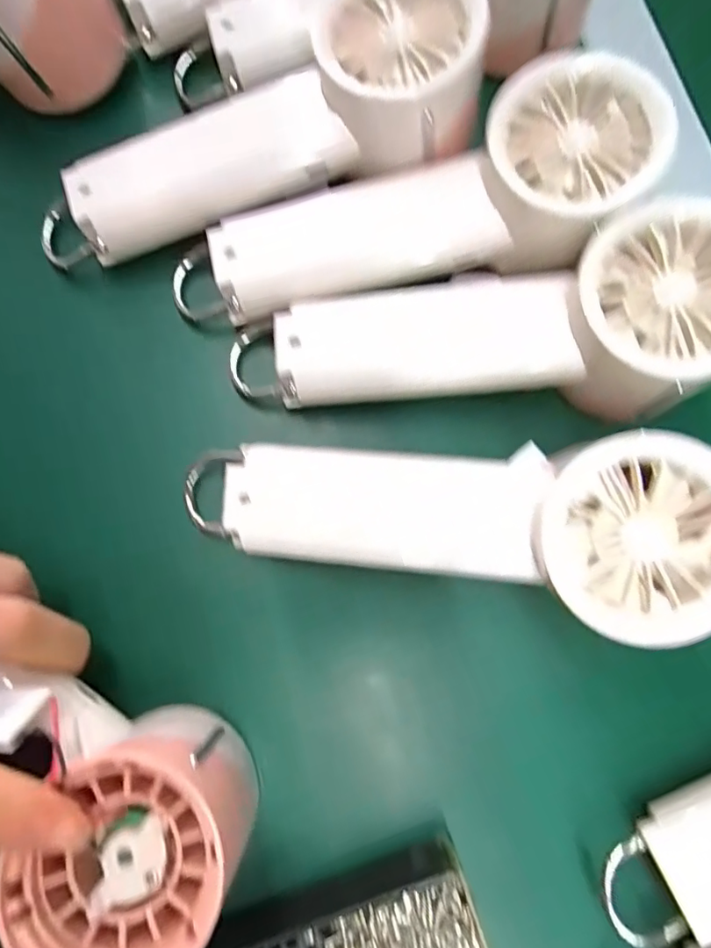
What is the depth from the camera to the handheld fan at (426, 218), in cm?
21.3
